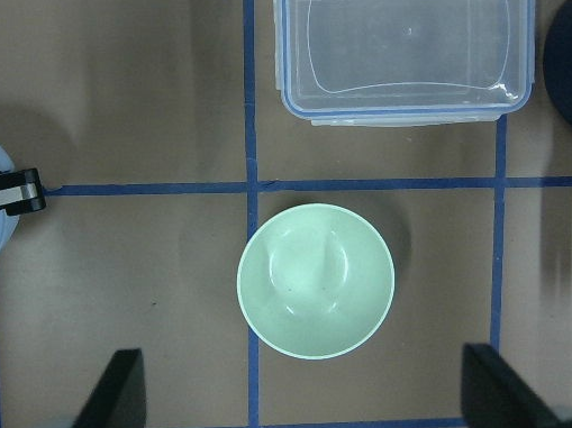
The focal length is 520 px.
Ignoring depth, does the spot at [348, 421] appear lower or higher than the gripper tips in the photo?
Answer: The spot at [348, 421] is lower in the photo.
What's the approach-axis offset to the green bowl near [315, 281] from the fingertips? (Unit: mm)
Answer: Around 321 mm forward.
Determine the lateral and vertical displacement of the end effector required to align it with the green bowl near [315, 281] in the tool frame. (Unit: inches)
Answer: Shift 1.5 in to the right and 3.3 in down.
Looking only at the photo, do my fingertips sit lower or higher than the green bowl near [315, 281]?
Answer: In the photo, the fingertips appear lower than the green bowl near [315, 281].
